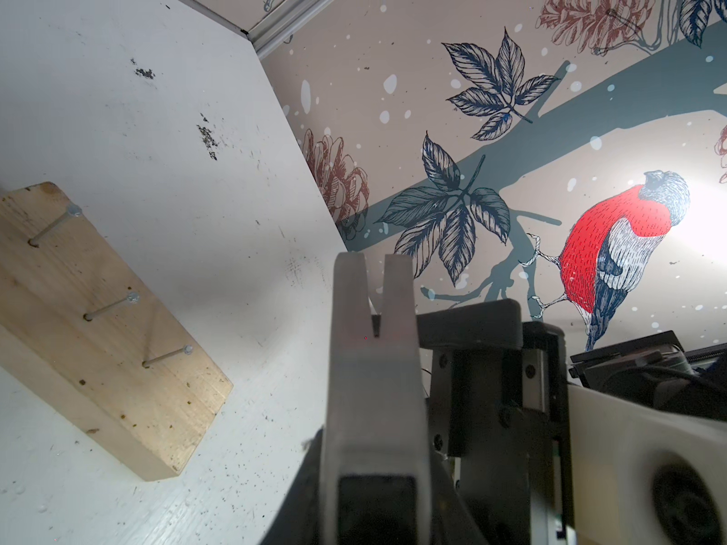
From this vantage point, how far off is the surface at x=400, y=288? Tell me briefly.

The depth of the surface at x=400, y=288 is 3.7 inches.

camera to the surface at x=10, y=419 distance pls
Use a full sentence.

In this image, the depth of the surface at x=10, y=419 is roughly 7.6 inches.

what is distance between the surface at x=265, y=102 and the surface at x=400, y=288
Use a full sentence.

The distance from the surface at x=265, y=102 to the surface at x=400, y=288 is 25.7 inches.

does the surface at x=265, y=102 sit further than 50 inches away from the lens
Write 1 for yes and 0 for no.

0

